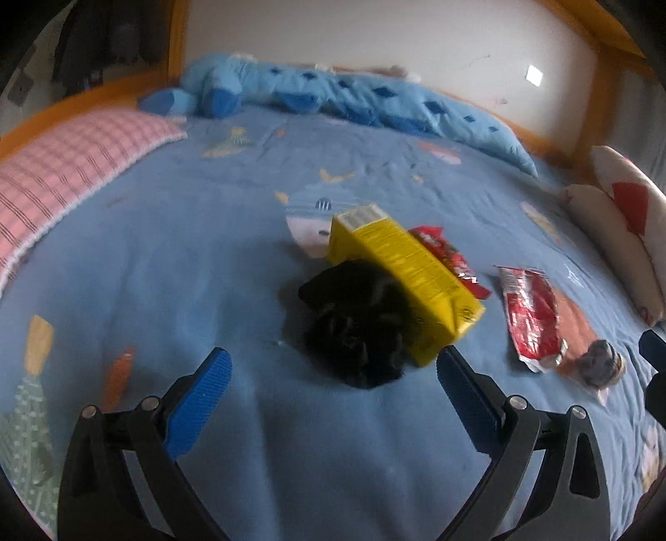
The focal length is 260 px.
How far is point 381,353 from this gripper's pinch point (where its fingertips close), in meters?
0.029

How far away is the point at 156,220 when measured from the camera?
23.3 cm

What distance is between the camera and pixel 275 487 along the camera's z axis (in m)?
0.096

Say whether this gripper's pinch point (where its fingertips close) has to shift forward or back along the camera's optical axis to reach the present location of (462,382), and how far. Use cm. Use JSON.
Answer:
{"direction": "back", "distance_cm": 4.7}

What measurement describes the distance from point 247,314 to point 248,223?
0.114 meters

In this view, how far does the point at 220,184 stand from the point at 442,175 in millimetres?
424

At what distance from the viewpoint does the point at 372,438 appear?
0.123 meters

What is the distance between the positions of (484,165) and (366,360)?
0.775 meters

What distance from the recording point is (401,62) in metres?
0.704

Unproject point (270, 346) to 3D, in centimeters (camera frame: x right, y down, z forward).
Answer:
(-4.2, 4.5, 15.9)

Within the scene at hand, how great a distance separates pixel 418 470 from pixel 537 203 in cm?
74.6

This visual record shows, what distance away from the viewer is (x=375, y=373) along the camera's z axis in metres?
0.140

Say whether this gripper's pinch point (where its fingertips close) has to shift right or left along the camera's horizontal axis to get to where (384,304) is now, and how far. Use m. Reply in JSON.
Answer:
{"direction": "right", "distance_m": 0.030}

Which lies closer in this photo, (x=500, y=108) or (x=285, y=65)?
(x=285, y=65)

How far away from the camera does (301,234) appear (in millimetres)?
244

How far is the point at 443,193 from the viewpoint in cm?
40.4

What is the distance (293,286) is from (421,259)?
98mm

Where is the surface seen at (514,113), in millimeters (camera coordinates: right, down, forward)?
(826, -757, 771)

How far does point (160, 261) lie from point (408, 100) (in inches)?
32.56

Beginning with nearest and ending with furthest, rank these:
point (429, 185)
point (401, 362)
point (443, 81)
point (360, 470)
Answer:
1. point (360, 470)
2. point (401, 362)
3. point (429, 185)
4. point (443, 81)

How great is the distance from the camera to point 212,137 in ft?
1.584

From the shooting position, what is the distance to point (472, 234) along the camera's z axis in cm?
31.5

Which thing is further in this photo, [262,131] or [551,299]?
[262,131]

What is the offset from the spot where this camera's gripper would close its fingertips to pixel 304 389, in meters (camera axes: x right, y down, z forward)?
(-0.017, 0.031, 0.011)

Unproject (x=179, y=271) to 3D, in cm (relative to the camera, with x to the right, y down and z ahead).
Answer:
(-13.2, -0.5, 18.9)

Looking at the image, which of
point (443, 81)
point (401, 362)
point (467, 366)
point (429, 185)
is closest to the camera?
point (467, 366)
